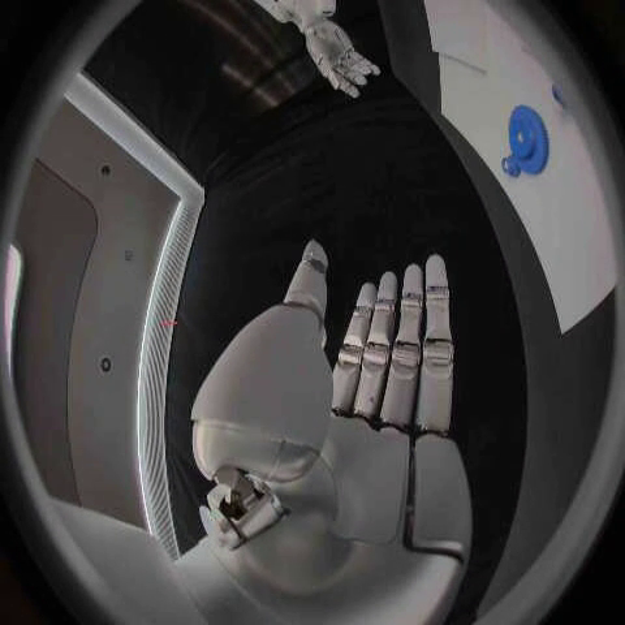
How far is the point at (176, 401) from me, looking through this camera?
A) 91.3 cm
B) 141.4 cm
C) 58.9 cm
A

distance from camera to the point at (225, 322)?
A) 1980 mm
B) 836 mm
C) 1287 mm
B

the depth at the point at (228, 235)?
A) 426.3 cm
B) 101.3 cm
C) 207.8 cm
B

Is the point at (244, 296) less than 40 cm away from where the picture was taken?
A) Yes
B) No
B

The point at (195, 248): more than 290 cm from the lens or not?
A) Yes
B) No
B

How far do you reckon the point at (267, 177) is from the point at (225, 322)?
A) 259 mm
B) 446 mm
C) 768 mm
C

